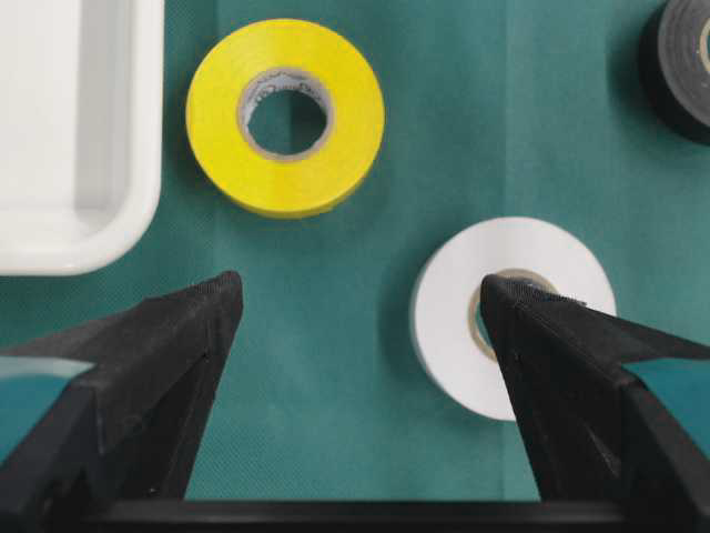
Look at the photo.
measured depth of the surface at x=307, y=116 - 28 cm.
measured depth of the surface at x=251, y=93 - 27 cm.
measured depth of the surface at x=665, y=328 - 28 cm.
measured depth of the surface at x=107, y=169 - 28 cm.
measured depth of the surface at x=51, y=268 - 23 cm.
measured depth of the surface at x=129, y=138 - 23 cm.
